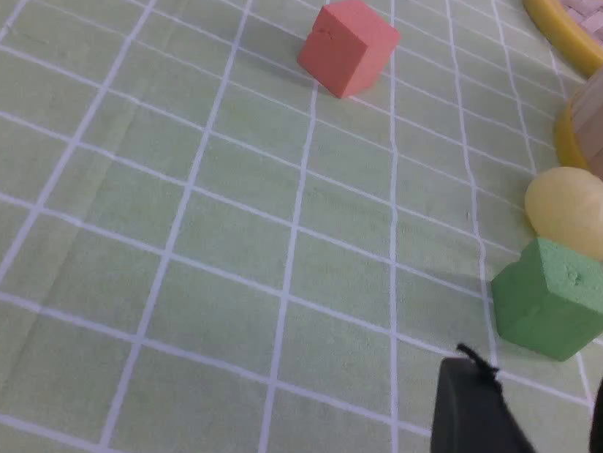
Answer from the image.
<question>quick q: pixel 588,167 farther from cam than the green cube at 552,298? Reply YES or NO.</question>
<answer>YES.</answer>
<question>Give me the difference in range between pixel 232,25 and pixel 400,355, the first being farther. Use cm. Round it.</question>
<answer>I'd say 11 cm.</answer>
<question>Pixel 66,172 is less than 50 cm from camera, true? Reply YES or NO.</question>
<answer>YES.</answer>
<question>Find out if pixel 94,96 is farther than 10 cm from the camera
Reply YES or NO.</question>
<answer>YES.</answer>
